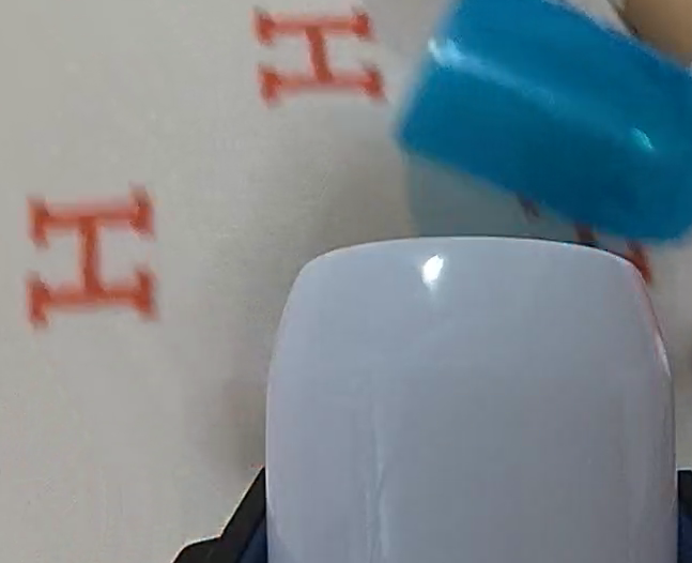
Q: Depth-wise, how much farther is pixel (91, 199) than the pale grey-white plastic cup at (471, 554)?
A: roughly 142 millimetres
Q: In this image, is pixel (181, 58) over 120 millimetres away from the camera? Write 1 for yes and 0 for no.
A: 1
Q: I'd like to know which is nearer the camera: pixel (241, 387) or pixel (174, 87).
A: pixel (241, 387)
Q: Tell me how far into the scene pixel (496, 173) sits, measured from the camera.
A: roughly 205 millimetres
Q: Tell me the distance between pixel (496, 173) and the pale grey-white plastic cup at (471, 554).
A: roughly 150 millimetres
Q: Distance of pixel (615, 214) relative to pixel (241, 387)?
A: roughly 132 millimetres
